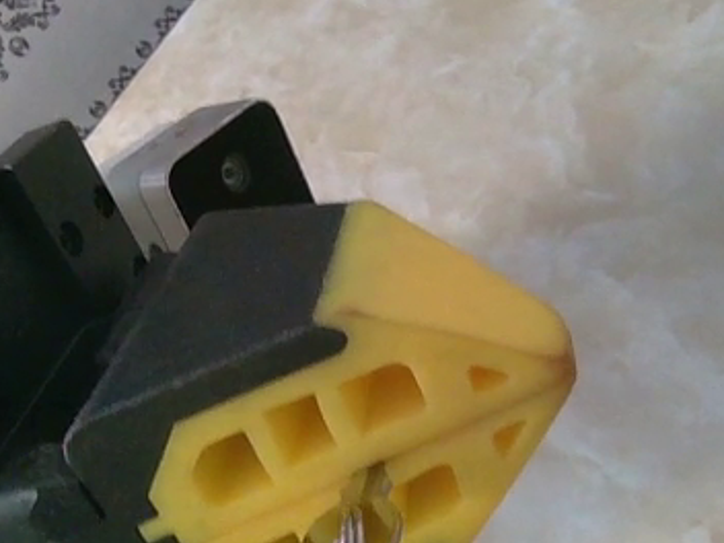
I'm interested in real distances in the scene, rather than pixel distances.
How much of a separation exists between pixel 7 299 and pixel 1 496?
0.112ft

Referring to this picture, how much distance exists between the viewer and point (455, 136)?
1.321ft

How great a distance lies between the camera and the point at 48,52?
1.933 feet

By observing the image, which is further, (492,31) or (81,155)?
(492,31)

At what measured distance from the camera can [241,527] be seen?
111mm

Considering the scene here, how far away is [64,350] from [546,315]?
3.16 inches

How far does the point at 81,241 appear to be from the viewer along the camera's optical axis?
0.468 feet

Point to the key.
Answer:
[360, 541]

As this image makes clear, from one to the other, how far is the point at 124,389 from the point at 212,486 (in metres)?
0.018

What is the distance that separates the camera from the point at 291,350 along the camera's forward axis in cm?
10.2

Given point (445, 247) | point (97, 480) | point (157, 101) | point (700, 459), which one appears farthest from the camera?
point (157, 101)

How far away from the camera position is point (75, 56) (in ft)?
1.983

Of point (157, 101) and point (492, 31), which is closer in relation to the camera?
point (492, 31)

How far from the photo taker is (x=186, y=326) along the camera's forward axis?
113 mm

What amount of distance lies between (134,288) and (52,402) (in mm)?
32

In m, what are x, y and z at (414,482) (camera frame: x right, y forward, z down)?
(0.008, 0.122, 0.032)

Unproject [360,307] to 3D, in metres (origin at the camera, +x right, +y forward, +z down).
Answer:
(0.000, 0.102, 0.005)

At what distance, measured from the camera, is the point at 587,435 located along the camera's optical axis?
30.9cm
